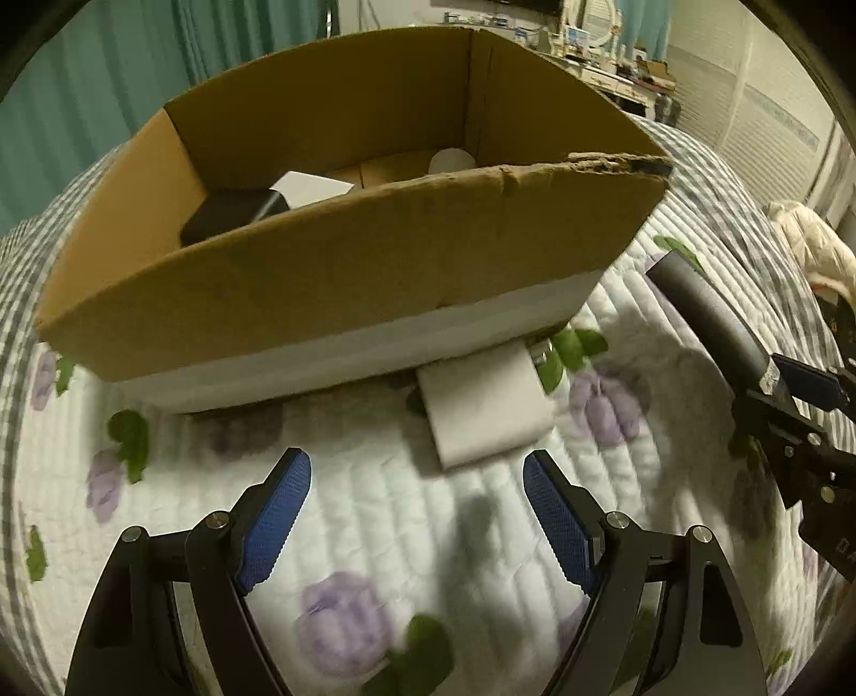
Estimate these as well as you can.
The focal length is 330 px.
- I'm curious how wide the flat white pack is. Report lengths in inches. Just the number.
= 2.0
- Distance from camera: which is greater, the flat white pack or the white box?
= white box
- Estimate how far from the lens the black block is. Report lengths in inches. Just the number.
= 5.7
